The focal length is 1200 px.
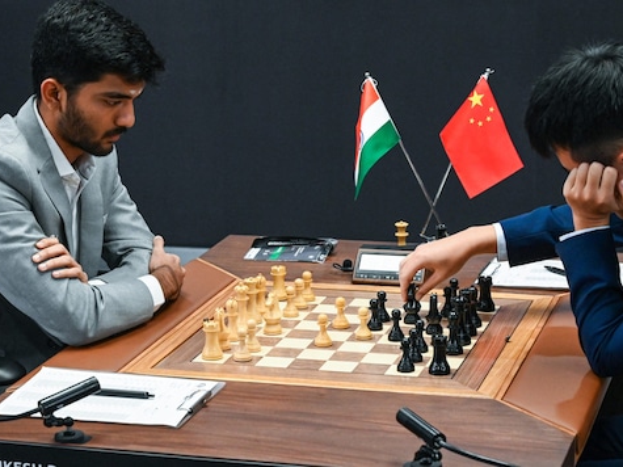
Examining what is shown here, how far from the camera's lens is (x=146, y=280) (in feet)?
9.05

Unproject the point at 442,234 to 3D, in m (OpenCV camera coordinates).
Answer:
(0.34, 0.00, 3.08)

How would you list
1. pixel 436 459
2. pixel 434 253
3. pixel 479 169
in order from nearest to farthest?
pixel 436 459 < pixel 434 253 < pixel 479 169

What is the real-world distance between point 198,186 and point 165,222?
26 cm

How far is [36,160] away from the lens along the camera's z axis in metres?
2.74

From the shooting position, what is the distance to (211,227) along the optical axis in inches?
237

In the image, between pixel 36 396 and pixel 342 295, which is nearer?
pixel 36 396

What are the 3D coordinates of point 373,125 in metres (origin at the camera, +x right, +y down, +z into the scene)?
(0.18, -0.31, 3.46)

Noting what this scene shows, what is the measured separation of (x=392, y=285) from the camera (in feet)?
9.99

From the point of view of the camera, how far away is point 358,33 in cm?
561

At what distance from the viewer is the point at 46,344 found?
2769mm

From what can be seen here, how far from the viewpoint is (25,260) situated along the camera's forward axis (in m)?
2.54

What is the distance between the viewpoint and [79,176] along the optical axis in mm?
2867

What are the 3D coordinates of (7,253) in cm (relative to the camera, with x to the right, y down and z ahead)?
(-64, 4, 255)

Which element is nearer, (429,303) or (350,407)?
(350,407)

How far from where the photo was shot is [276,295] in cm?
285

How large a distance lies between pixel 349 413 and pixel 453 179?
3578 millimetres

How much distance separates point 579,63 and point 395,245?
108 centimetres

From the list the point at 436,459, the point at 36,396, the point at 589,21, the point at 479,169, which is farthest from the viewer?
the point at 589,21

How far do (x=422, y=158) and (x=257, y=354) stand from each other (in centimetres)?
327

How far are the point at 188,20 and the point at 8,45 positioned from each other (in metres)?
0.95

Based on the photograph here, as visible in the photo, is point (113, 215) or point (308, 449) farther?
point (113, 215)

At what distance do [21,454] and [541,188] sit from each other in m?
3.89
